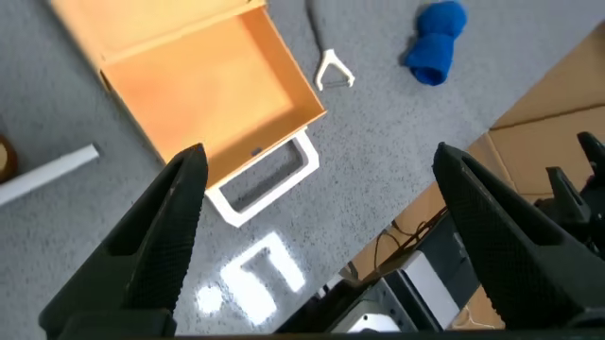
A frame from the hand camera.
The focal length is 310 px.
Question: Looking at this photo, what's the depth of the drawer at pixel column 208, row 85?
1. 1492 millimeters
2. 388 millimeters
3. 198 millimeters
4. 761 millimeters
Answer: 2.

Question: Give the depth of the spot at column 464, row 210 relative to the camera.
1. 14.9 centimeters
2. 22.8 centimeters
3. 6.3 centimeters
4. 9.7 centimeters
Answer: 4.

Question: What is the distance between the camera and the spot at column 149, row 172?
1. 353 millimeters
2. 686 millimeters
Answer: 1.

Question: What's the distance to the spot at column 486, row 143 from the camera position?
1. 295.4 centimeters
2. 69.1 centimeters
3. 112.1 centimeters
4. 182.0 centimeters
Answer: 4.

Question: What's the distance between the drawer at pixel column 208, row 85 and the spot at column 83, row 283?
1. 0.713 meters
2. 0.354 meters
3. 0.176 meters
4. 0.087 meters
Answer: 2.

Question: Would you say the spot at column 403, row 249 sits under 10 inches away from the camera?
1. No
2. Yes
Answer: 1.

